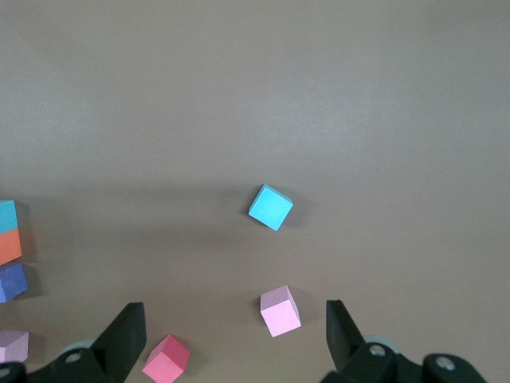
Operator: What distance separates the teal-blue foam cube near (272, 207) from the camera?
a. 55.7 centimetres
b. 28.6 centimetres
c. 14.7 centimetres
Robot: a.
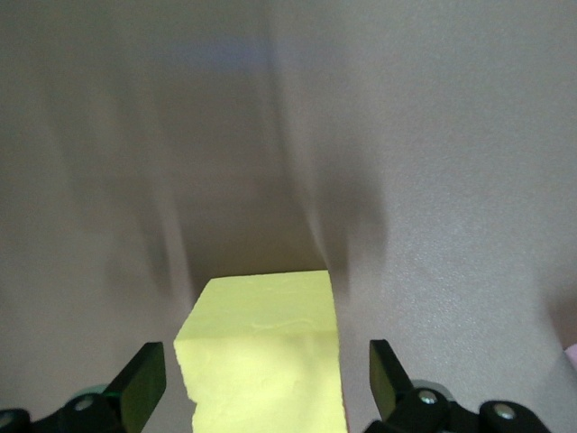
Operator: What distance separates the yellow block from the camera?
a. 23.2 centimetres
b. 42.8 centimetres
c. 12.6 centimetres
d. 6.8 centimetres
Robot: c.
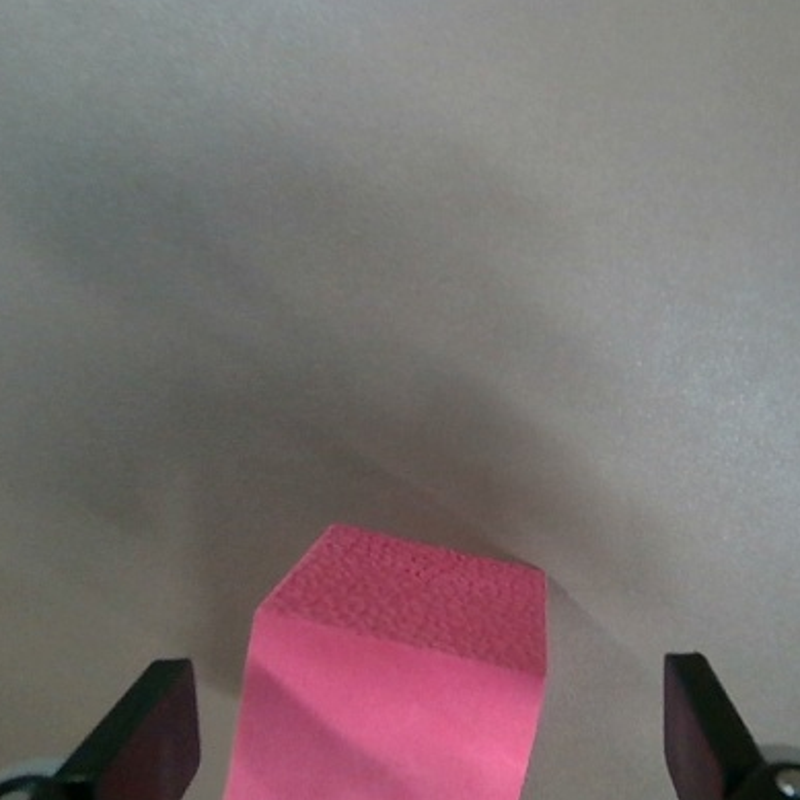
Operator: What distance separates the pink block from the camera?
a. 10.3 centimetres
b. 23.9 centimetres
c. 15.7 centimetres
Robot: c.
